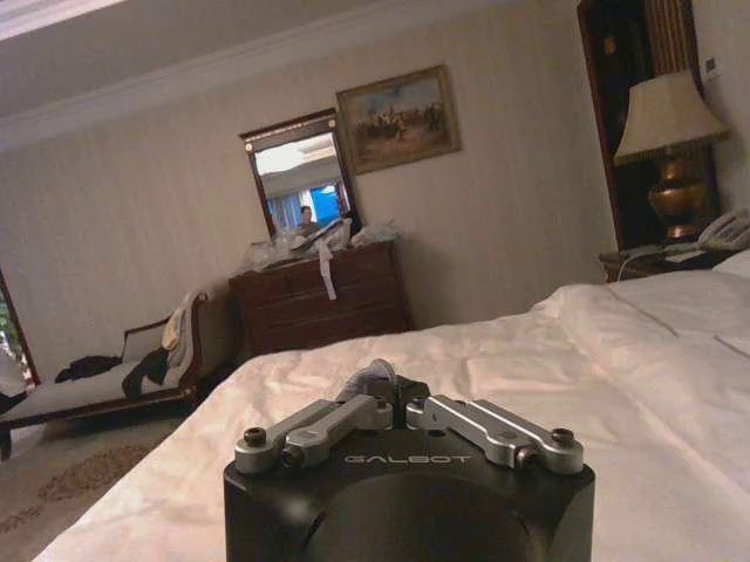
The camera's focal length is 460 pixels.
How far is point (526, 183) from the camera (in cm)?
339.8
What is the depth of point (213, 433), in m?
1.111
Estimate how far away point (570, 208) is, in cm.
339.6
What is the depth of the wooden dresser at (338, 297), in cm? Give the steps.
Physical size ~ 113.3 cm
Edge pixels: (244, 318), (402, 284)
Apparent size = sqrt((402 - 244)**2 + (318 - 284)**2) = 162 px
Distance = focal length * physical size / apparent size = 460 * 113.3 / 162 = 321.7 cm
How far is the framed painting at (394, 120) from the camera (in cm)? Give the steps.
Physical size ~ 83.0 cm
Edge pixels: (344, 133), (453, 106)
Apparent size = sqrt((453 - 344)**2 + (133 - 106)**2) = 112 px
Distance = focal length * physical size / apparent size = 460 * 83.0 / 112 = 340.9 cm
